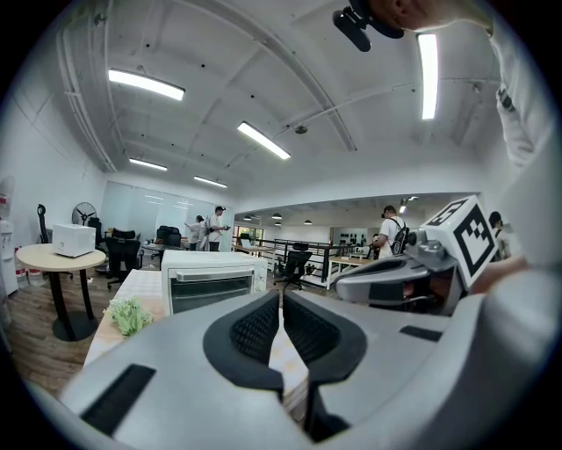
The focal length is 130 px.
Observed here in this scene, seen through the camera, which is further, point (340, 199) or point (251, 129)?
point (340, 199)

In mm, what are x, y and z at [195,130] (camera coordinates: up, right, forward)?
(2623, -2305, 2780)

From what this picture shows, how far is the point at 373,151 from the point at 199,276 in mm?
3792

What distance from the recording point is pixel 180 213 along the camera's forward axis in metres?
4.400

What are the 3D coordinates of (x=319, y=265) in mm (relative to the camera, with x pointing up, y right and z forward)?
(-1180, 1175, 3818)

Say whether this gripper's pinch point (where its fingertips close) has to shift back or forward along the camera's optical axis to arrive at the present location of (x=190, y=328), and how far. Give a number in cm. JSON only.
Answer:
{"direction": "back", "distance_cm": 6.2}

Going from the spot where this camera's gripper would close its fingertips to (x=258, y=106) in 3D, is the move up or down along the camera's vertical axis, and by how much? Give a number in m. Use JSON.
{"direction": "up", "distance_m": 2.520}

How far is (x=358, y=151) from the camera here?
9.019 feet

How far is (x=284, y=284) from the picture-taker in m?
3.075

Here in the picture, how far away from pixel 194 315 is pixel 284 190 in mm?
4443

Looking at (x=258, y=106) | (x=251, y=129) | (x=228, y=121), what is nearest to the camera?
(x=251, y=129)

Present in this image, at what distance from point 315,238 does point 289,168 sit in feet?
9.227

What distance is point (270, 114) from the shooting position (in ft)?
7.752

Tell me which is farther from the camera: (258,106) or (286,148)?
(286,148)

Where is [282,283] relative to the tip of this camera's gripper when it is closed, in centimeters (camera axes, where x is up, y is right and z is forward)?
(-135.7, 4.6, 303.3)

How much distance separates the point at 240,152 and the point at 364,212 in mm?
4777

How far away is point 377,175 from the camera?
8.136 feet

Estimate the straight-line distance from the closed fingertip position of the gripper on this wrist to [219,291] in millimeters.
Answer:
493

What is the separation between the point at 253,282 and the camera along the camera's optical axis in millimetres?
555

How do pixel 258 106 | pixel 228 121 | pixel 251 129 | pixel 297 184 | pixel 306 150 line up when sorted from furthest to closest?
pixel 297 184 > pixel 306 150 > pixel 228 121 > pixel 258 106 > pixel 251 129

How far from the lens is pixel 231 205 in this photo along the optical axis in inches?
235.17

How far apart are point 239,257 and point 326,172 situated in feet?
11.459

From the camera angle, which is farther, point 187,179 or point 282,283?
point 187,179

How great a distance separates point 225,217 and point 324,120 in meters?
5.170

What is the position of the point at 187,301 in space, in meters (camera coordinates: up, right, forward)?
(-0.277, -0.340, 0.391)

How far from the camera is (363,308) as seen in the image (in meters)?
0.066

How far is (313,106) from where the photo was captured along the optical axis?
202.5cm
